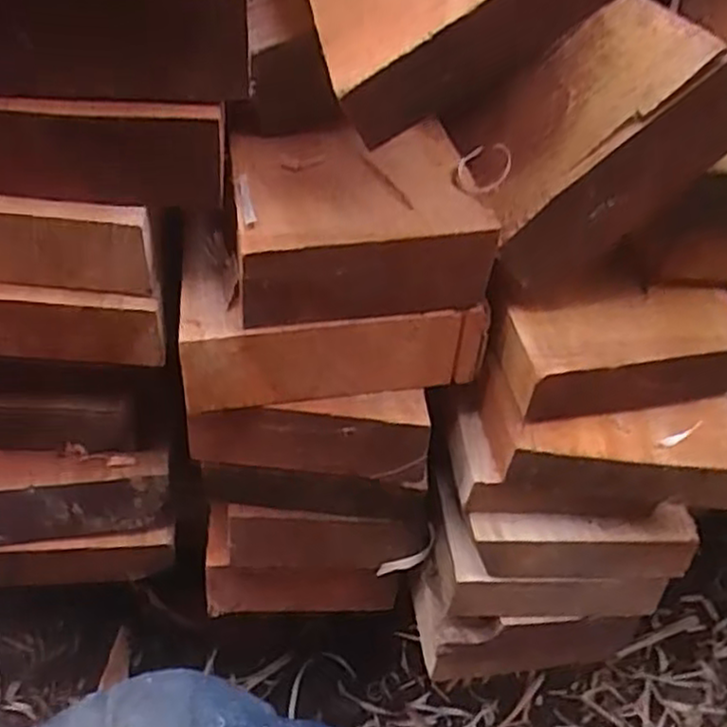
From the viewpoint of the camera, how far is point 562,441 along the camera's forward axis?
0.366 meters

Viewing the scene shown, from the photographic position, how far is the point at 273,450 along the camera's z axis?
38.5 centimetres

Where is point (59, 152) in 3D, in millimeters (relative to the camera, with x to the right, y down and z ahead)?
(-133, -91, 326)

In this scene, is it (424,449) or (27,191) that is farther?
(424,449)

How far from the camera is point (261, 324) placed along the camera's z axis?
1.143ft

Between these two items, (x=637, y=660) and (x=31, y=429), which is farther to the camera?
(x=637, y=660)

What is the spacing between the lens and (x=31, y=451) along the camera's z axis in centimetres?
43.9

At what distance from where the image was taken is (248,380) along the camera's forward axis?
1.179 feet

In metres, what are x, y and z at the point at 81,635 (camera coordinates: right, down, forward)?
(-0.252, 0.242, 0.630)

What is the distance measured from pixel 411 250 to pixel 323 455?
0.370ft

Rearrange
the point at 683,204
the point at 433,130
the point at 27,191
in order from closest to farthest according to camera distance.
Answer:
the point at 27,191 → the point at 683,204 → the point at 433,130

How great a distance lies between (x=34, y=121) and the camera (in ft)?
1.041

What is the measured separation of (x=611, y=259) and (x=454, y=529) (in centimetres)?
17.0

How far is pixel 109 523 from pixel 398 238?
25.3 centimetres

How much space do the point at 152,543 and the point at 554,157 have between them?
0.323 meters

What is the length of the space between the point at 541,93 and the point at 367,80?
0.519ft

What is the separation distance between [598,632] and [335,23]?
355 mm

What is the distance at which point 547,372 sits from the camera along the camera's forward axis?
1.159 feet

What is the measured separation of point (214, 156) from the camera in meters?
0.329

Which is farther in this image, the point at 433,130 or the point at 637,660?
the point at 637,660

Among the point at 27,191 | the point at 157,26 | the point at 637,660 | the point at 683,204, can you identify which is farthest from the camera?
the point at 637,660

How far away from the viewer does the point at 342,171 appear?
1.245 feet

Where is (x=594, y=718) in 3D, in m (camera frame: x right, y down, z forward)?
(0.209, 0.322, 0.665)
